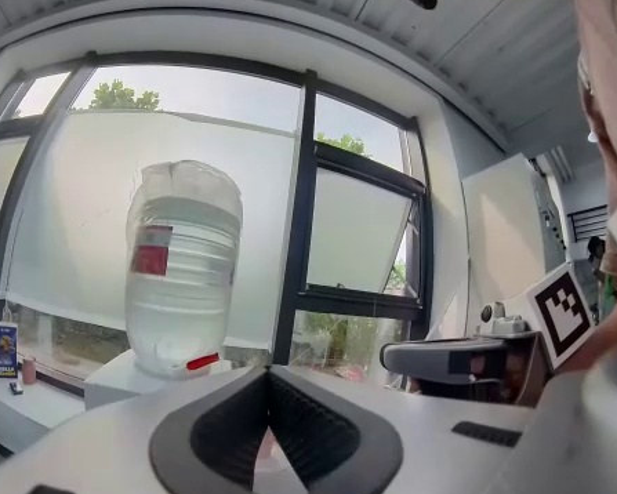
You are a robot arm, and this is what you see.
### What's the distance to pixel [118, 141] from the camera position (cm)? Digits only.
81.3

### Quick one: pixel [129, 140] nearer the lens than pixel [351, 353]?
yes

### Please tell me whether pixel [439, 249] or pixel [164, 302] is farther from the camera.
pixel [439, 249]

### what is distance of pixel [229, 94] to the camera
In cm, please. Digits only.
112.4

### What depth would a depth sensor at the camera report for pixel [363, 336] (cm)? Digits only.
127.2

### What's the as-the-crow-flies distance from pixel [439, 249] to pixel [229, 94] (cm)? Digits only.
164.9

